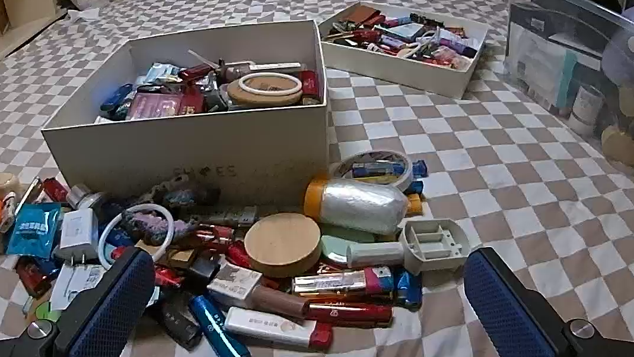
Edge to edge, the round wooden lid at pixel (283, 245) spans 6 cm.
Comparing how far the round wooden lid at pixel (283, 245) and the blue tube at pixel (222, 334) are from the camera, the nearer is the blue tube.
In this image, the depth of the silver-wrapped bottle at pixel (359, 206) is roughly 31 cm.
